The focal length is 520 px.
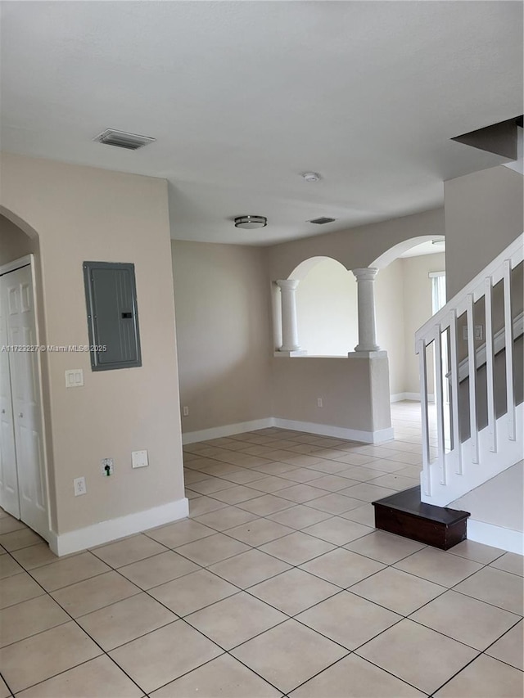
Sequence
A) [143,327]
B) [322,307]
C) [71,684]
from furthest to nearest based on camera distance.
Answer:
[322,307] > [143,327] > [71,684]

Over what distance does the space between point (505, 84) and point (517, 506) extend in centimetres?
228

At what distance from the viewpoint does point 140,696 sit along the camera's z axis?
78.0 inches

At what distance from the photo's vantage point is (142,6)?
5.75 ft

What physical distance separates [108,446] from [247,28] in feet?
8.65

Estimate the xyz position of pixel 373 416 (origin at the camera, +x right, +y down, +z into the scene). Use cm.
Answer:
(129, 78, 597)

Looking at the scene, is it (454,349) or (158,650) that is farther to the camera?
(454,349)

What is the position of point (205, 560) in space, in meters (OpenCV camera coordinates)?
(-0.34, 1.28, 3.12)

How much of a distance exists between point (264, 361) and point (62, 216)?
166 inches

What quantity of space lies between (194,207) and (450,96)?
2.57m

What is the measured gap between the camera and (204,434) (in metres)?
6.53

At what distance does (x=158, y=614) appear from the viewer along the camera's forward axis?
2555 millimetres

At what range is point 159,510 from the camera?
3.75 m

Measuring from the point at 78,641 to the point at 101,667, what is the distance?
0.84 feet

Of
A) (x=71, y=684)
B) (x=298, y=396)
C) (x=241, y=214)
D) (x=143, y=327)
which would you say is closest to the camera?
(x=71, y=684)

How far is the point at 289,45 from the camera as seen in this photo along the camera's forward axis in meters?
2.02

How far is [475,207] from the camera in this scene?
3922mm

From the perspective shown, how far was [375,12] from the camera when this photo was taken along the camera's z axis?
1841mm

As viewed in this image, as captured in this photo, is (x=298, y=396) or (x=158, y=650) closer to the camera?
(x=158, y=650)

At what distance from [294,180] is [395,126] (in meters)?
1.13

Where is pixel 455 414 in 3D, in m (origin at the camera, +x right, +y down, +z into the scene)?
(1.19, 0.40, 3.18)

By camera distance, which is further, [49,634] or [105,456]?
[105,456]

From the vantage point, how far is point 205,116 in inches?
105
